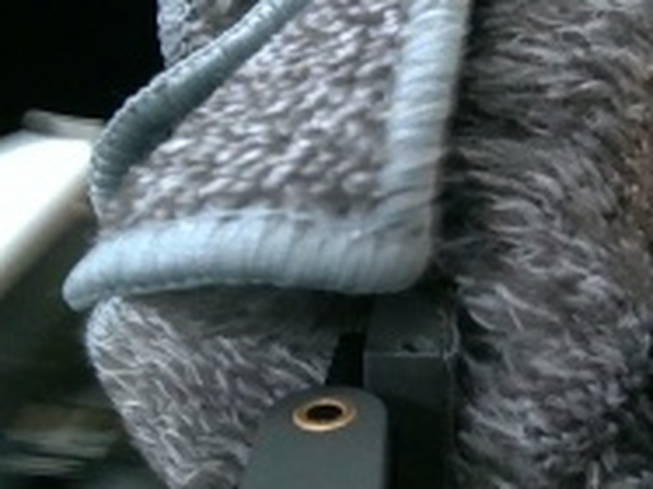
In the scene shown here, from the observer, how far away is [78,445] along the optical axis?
19.2 cm

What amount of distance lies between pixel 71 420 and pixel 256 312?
123 millimetres

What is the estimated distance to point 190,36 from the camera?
0.122 meters

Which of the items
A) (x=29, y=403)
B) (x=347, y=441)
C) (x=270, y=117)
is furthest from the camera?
(x=29, y=403)

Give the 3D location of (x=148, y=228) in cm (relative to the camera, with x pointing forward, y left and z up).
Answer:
(8.8, 1.9, 0.2)

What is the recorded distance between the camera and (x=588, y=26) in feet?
0.275

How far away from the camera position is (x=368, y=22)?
86 millimetres

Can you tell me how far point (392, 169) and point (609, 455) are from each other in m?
0.038

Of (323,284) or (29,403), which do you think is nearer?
(323,284)

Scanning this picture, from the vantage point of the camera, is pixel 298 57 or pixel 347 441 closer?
pixel 347 441

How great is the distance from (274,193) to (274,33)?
25mm

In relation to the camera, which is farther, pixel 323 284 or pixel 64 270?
pixel 64 270

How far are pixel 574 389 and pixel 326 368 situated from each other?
0.028 meters

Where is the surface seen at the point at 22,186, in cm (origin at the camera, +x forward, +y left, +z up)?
(19.3, 6.9, 1.3)

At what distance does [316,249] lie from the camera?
0.079m

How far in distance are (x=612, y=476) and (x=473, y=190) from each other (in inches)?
1.37

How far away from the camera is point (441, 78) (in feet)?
0.257

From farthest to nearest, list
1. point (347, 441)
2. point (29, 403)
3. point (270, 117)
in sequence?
point (29, 403)
point (270, 117)
point (347, 441)

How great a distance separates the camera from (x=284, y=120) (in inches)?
3.40

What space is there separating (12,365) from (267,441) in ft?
0.415

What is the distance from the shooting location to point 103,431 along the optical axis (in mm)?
196

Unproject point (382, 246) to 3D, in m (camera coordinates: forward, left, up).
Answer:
(0.077, -0.006, 0.000)

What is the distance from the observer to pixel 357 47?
8.6 cm
